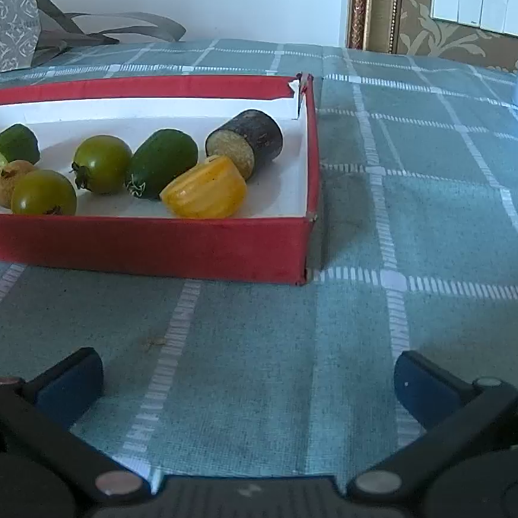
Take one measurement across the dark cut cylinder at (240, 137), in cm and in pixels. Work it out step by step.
Real size: about 3.4 cm
Edge pixels: (227, 121), (263, 166)
Size in pixels = sqrt((263 - 227)^2 + (166 - 121)^2) = 58 px
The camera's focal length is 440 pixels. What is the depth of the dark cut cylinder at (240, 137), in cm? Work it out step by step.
Depth = focal length * real size / size in pixels = 440 * 3.4 / 58 = 25.8 cm
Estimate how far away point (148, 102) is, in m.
0.330
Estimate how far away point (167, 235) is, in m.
0.176
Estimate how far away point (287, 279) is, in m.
0.189
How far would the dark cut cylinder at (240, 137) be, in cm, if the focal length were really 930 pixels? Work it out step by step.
Depth = focal length * real size / size in pixels = 930 * 3.4 / 58 = 54.5 cm
